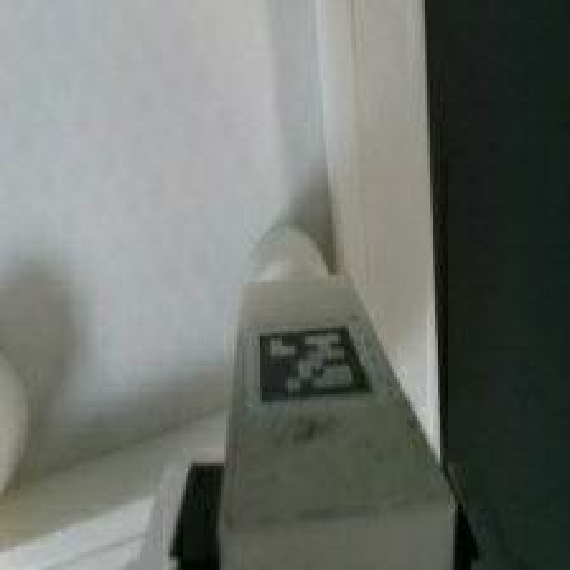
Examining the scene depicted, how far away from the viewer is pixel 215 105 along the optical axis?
14.0cm

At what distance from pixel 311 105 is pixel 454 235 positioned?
0.06 m

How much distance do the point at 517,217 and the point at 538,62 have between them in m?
0.03

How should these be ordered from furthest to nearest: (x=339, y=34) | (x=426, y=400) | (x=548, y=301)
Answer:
(x=548, y=301) > (x=426, y=400) > (x=339, y=34)

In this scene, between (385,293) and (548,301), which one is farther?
(548,301)

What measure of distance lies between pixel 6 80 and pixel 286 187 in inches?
3.76

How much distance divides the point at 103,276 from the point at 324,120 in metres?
0.09

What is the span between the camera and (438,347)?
0.16m

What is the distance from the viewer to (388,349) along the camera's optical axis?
132mm

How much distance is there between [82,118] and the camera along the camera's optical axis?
137mm

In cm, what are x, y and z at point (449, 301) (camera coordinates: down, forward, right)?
(0.5, 16.1, 6.4)

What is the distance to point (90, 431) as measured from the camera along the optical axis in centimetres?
15.4

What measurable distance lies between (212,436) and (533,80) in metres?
0.14

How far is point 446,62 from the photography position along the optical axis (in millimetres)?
146

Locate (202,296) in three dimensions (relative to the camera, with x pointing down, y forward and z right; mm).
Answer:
(3, 150, -32)

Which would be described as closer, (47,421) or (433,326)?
(433,326)

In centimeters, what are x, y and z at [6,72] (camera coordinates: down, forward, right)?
(-3.9, 13.3, -9.3)

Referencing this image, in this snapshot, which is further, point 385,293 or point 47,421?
point 47,421

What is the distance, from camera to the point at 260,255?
144mm

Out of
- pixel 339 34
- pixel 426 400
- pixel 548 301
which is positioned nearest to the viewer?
pixel 339 34

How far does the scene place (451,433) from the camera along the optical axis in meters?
0.17

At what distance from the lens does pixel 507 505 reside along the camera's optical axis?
17.9 centimetres

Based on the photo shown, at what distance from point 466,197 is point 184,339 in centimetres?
11.2
